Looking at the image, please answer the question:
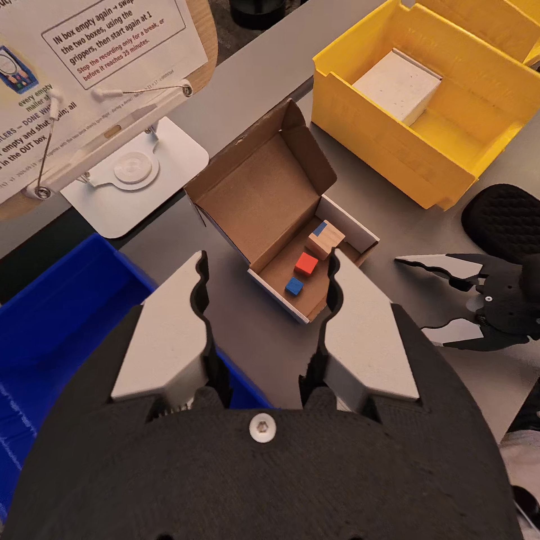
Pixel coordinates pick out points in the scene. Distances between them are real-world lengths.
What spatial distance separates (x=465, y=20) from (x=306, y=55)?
1.105ft

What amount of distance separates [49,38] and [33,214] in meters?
0.293

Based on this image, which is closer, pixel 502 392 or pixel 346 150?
pixel 502 392

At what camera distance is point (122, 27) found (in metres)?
0.215

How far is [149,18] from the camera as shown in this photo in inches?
8.79

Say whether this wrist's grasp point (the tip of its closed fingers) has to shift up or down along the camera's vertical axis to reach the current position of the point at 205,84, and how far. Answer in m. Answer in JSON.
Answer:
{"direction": "up", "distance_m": 0.224}

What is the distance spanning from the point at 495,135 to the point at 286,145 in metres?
0.392

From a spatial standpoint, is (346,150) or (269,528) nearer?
(269,528)

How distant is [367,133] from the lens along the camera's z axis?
355 millimetres

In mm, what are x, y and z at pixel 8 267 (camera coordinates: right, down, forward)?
(-404, -4, 350)

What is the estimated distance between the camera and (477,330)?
0.860ft

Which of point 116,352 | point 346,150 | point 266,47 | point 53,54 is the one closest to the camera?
point 116,352

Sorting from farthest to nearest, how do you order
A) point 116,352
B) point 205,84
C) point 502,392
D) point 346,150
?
point 346,150, point 502,392, point 205,84, point 116,352

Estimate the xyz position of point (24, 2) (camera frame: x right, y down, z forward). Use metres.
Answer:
(-0.189, -0.205, 0.174)

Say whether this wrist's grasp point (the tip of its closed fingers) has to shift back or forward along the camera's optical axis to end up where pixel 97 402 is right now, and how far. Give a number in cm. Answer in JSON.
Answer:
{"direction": "back", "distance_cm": 9.4}

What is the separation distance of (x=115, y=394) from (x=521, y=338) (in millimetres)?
357

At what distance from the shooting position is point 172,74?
25.6cm

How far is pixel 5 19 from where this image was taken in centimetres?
17.3

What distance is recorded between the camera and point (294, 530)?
38 millimetres

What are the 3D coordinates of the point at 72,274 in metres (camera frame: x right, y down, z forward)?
(-0.232, 0.005, 0.266)

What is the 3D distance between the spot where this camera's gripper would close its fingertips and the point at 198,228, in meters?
0.254

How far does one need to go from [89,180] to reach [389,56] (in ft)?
1.833

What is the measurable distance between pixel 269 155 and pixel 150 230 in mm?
225

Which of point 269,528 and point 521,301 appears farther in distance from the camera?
point 521,301

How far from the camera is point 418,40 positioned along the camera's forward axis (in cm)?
38.5

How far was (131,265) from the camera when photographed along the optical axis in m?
0.257

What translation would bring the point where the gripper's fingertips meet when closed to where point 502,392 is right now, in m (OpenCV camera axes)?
(0.323, 0.184, 0.162)
